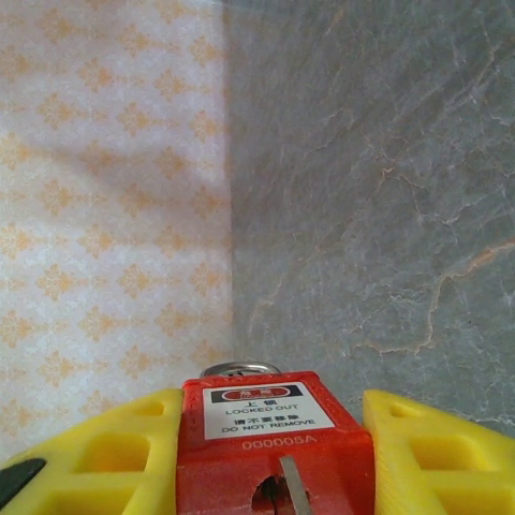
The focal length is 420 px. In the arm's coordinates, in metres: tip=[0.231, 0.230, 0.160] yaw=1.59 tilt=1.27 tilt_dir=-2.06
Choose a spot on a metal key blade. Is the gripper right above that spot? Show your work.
Metal key blade: pixel (293, 487)
Where the gripper would land: (282, 411)
Error right in the image ≈ 0.022 m
Error up in the image ≈ -0.005 m
Image right, in the arm's axes = (cos(yaw), sin(yaw)) = (cos(1.59), sin(1.59)) = (-0.019, 1.000)
Image up, in the arm's axes = (-sin(yaw), cos(yaw)) = (-1.000, -0.019)
Move = error right · image right + error up · image up = 0.022 · (-0.019, 1.000) + (-0.005) · (-1.000, -0.019) = (0.005, 0.022) m
Goal = tip + move = (0.231, 0.230) + (0.005, 0.022) = (0.236, 0.252) m
Distance to move = √(0.005² + 0.022²) = 0.023 m
Lined up (within 0.02 m)? 0.023 ≥ 0.02, so no
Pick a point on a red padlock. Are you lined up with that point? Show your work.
Red padlock: pixel (271, 440)
Where the gripper would land: (282, 411)
Error right in the image ≈ 0.015 m, after correcting for the viewing angle (in raw pixels, the point is left of the landing spot)
Error up in the image ≈ 0.001 m
Image right, in the arm's axes = (cos(yaw), sin(yaw)) = (cos(1.59), sin(1.59)) = (-0.019, 1.000)
Image up, in the arm's axes = (-sin(yaw), cos(yaw)) = (-1.000, -0.019)
Move = error right · image right + error up · image up = 0.015 · (-0.019, 1.000) + 0.001 · (-1.000, -0.019) = (-0.001, 0.015) m
Goal = tip + move = (0.231, 0.230) + (-0.001, 0.015) = (0.230, 0.245) m
Distance to move = √((-0.001)² + 0.015²) = 0.015 m
Lined up (within 0.02 m)? 0.015 < 0.02, so yes
